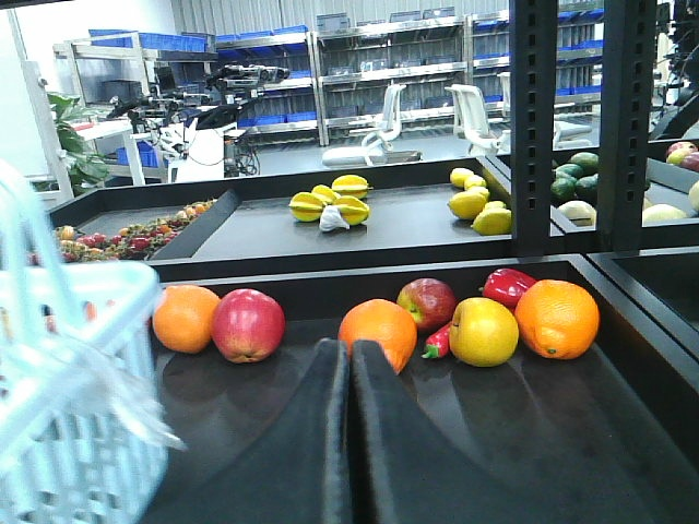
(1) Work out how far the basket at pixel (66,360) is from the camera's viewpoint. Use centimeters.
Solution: approximately 30.6 centimeters
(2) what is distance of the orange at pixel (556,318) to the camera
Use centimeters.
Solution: approximately 61.8 centimeters
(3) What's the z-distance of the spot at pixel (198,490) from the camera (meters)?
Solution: approximately 0.064 meters
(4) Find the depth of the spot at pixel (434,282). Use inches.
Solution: approximately 28.9 inches
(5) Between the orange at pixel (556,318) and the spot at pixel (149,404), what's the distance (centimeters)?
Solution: approximately 45.4 centimeters
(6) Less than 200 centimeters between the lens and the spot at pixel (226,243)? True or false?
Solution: true
